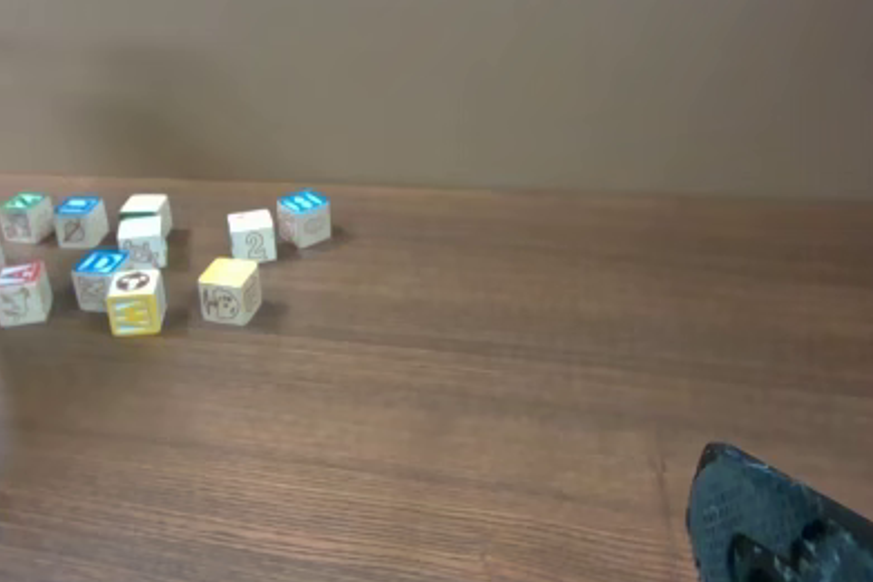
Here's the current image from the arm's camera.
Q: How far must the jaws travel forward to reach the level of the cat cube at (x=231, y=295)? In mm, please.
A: 314
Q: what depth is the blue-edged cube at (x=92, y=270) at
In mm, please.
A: 469
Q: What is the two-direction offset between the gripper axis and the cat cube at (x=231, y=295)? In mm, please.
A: 70 to the left, 161 down
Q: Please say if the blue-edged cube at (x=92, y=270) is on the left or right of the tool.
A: left
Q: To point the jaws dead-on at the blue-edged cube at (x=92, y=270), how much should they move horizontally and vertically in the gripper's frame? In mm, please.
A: 164 to the left, 158 down
